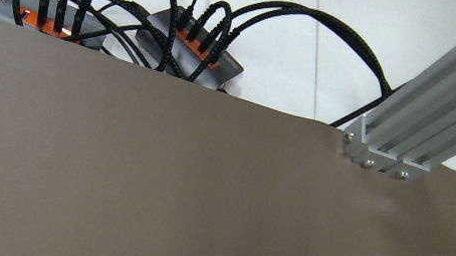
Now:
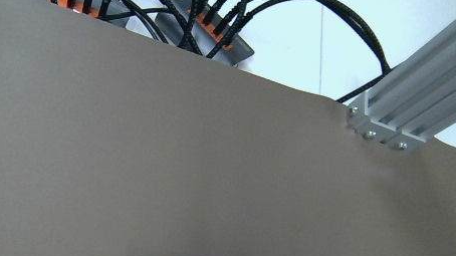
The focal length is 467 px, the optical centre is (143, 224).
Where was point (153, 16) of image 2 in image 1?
[131, 34]
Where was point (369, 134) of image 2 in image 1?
[367, 162]
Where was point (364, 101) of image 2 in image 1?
[361, 127]
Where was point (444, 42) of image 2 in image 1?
[449, 67]
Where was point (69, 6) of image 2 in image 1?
[40, 24]
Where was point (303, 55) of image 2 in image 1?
[297, 72]
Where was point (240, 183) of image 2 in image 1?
[224, 221]
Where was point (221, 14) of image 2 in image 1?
[207, 29]
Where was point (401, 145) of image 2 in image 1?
[402, 174]
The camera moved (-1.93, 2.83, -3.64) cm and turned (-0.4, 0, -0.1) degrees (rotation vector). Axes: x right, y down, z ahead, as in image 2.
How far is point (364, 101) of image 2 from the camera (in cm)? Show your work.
Match in image 1: (361, 127)
Lens distortion: small
With the camera's turn undone = (361, 127) rotated by (0.4, 0, 0.1) degrees = (361, 124)
Parallax in y = 124 − 101 = 23 px
Pixels from centre = 124 − 224 = -100 px
Depth = (focal length × move down − pixels from centre × move ahead) / parallax = (467 × 2.83 − (-100) × (-3.64)) / 23 = (1321.61 − 364) / 23 = 957.61 / 23 = 41.6 cm
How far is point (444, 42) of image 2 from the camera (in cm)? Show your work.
Match in image 1: (449, 67)
Lens distortion: small
With the camera's turn undone = (449, 67) rotated by (0.4, 0, 0.1) degrees = (450, 64)
Parallax in y = 64 − 42 = 22 px
Pixels from centre = 64 − 224 = -160 px
Depth = (focal length × move down − pixels from centre × move ahead) / parallax = (467 × 2.83 − (-160) × (-3.64)) / 22 = (1321.61 − 582.4) / 22 = 739.21 / 22 = 33.6 cm
